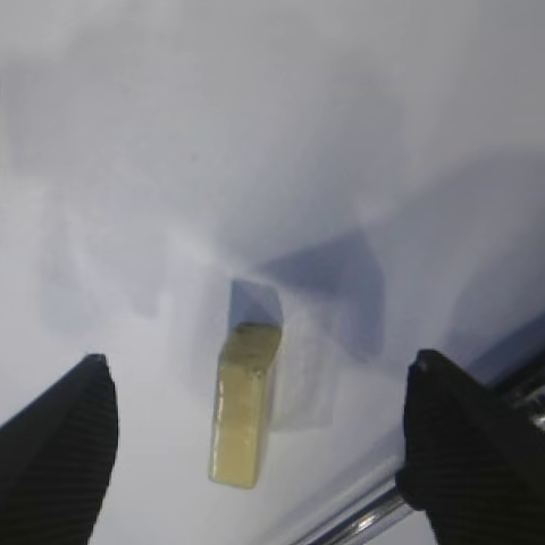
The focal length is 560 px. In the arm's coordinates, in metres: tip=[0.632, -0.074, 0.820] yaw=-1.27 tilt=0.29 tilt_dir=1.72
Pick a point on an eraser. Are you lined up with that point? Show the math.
Eraser: pixel (241, 414)
Where the gripper would land: (260, 360)
Offset right in the picture ≈ -0.003 m
Offset up in the picture ≈ -0.012 m
Picture right, in the arm's axes = (cos(yaw), sin(yaw)) = (cos(-1.27), sin(-1.27)) = (0.296, -0.955)
Picture up, in the arm's axes = (-sin(yaw), cos(yaw)) = (0.955, 0.296)
Move = offset right * picture right + offset up * picture up = -0.003 * (0.296, -0.955) + (-0.012) * (0.955, 0.296) = (-0.012, -0.001) m
Target = tip + move = (0.632, -0.074) + (-0.012, -0.001) = (0.620, -0.075) m
Distance to move = sqrt((-0.012)^2 + (-0.001)^2) = 0.012 m
Lined up (within 0.02 m)? 0.012 < 0.02, so yes
